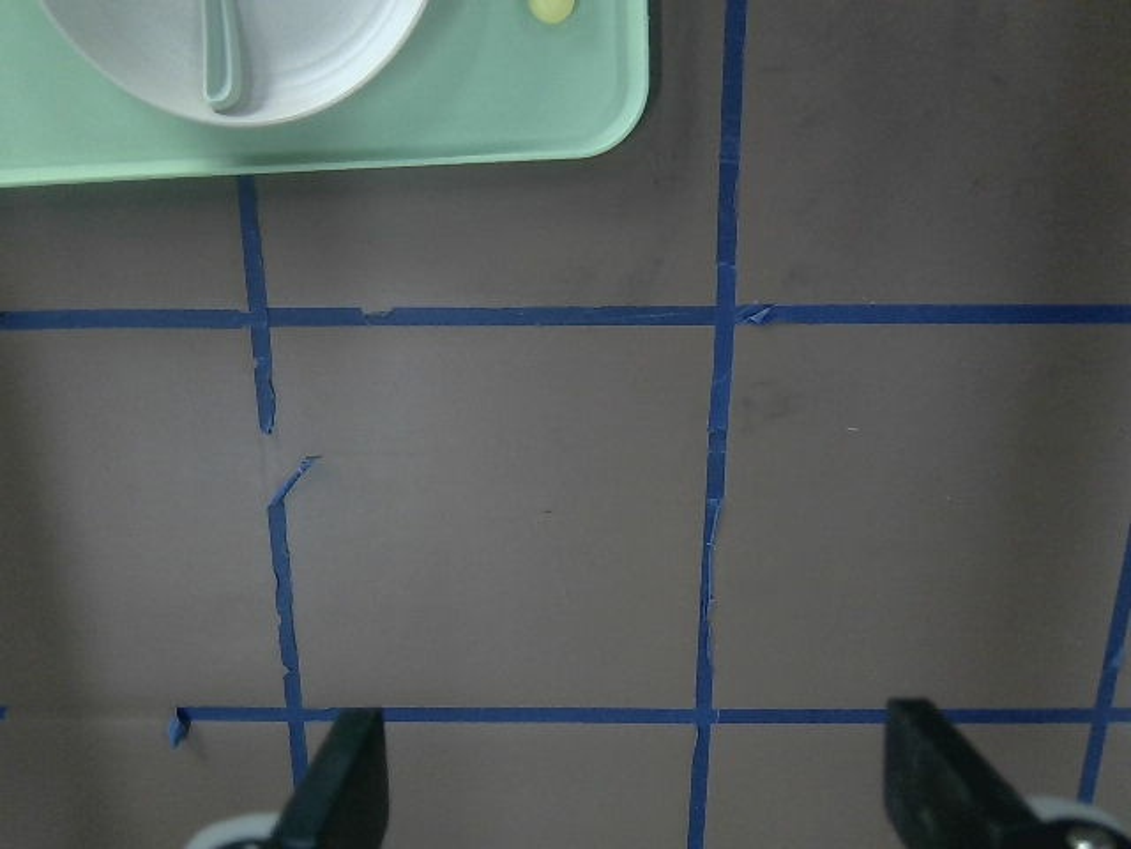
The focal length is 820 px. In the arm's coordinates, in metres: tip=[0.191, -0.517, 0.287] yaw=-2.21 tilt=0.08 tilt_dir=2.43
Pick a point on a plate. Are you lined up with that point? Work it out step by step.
Plate: pixel (308, 52)
Going straight down, the gripper lands at: (598, 434)
Error right in the image ~ -0.135 m
Error up in the image ~ 0.193 m
Image right, in the arm's axes = (cos(yaw), sin(yaw)) = (cos(-2.21), sin(-2.21)) = (-0.597, -0.803)
Image up, in the arm's axes = (-sin(yaw), cos(yaw)) = (0.803, -0.597)
Move = error right * image right + error up * image up = -0.135 * (-0.597, -0.803) + 0.193 * (0.803, -0.597) = (0.236, -0.007) m
New position = tip + move = (0.191, -0.517) + (0.236, -0.007) = (0.427, -0.524) m
Distance to move = sqrt(0.236**2 + (-0.007)**2) = 0.236 m
Lined up (within 0.02 m)? 0.236 >= 0.02, so no
